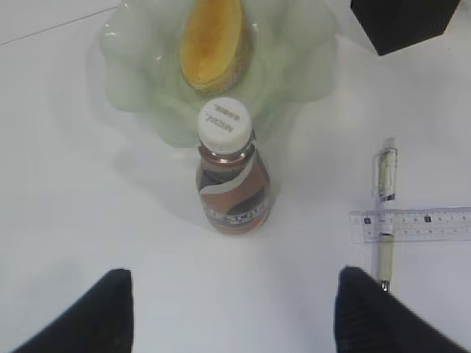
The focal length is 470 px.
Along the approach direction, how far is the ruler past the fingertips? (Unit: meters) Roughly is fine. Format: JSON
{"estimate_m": 0.26}

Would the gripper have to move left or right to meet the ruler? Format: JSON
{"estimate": "right"}

